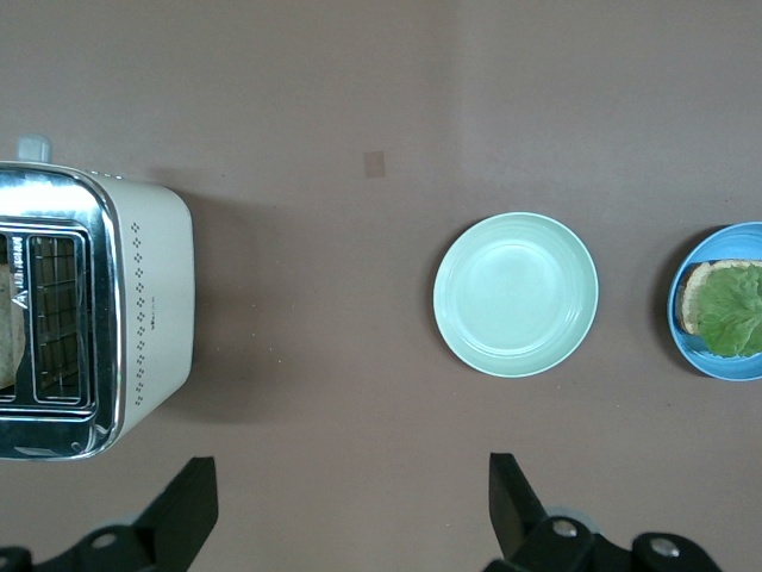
> Measured from the gripper fingertips, where does the toaster sit? Use m and the camera axes x right, y down, z forward, and give x, y, z.
(-0.221, -0.061, 0.207)
